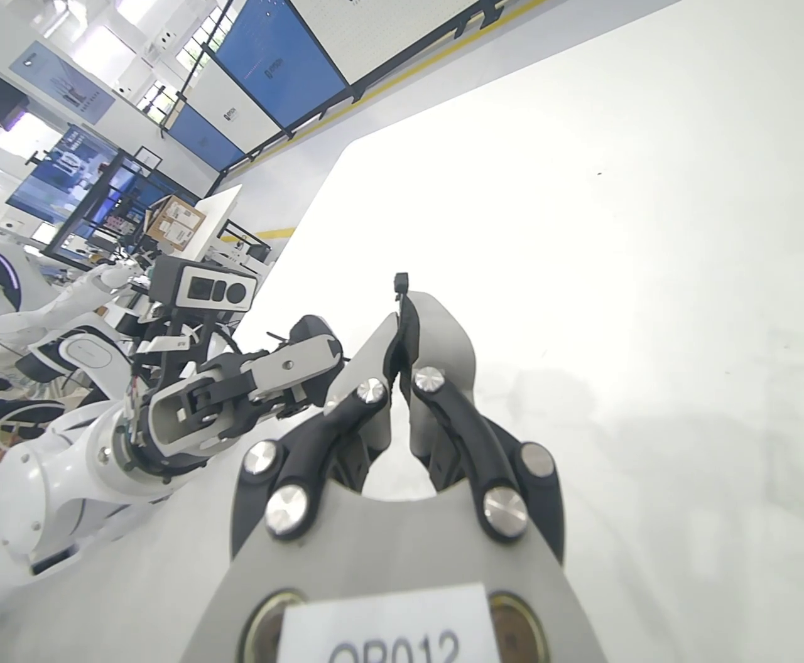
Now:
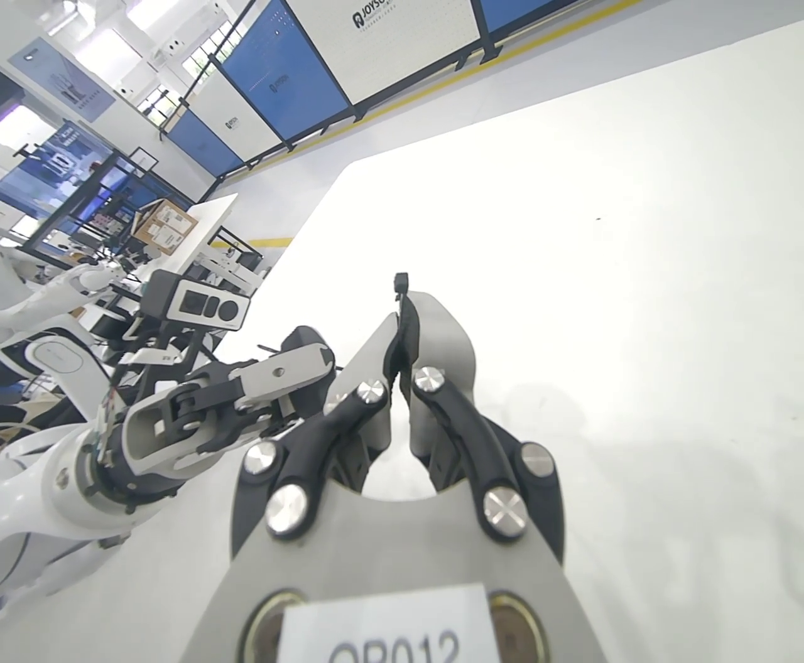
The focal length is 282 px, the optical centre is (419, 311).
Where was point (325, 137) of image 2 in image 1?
[324, 121]
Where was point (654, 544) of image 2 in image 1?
[655, 488]
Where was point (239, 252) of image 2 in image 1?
[247, 245]
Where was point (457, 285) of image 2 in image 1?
[460, 258]
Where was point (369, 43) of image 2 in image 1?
[363, 16]
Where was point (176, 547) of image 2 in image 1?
[212, 516]
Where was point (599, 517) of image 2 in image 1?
[601, 467]
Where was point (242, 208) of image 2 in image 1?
[247, 201]
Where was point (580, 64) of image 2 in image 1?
[587, 19]
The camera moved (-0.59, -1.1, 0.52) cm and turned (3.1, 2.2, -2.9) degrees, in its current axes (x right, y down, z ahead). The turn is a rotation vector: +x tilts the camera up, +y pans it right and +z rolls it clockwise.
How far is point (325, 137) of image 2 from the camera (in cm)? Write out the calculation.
Match in image 1: (324, 121)
Lens distortion: small
Corrected for the turn = (324, 121) rotated by (-3.1, -2.2, 2.9) degrees = (325, 136)
Parallax in y = 136 - 137 = -1 px, too small to triangulate
Depth: about 295.0 cm
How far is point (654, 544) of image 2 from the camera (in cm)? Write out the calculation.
Match in image 1: (655, 488)
Lens distortion: small
Corrected for the turn = (655, 488) rotated by (-3.1, -2.2, 2.9) degrees = (636, 516)
Parallax in y = 516 - 544 = -28 px
Pixels from centre = 516 - 311 = 205 px
Depth = (focal length * move down - pixels from centre * move ahead) / parallax = (282 * (-1.1) - 205 * 0.52) / (-28) = (-310.2 - 106.6) / (-28) = -416.8 / (-28) = 14.9 cm
